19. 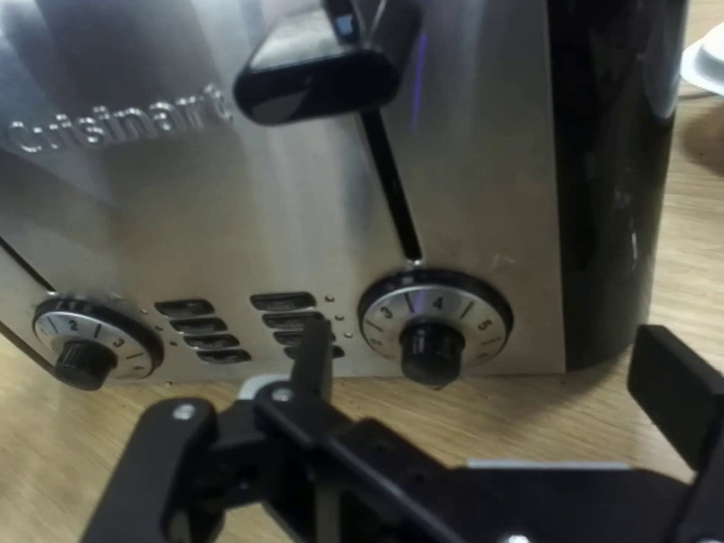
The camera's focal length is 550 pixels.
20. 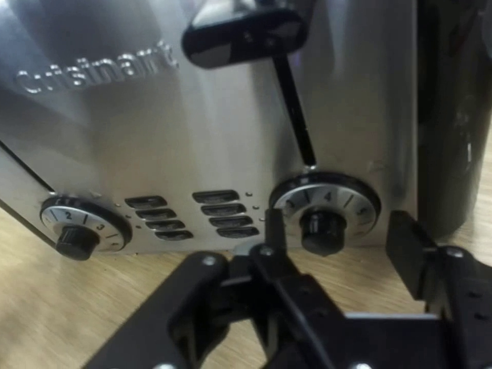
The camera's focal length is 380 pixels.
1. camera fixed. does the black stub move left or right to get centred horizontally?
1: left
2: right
1
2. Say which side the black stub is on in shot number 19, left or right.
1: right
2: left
2
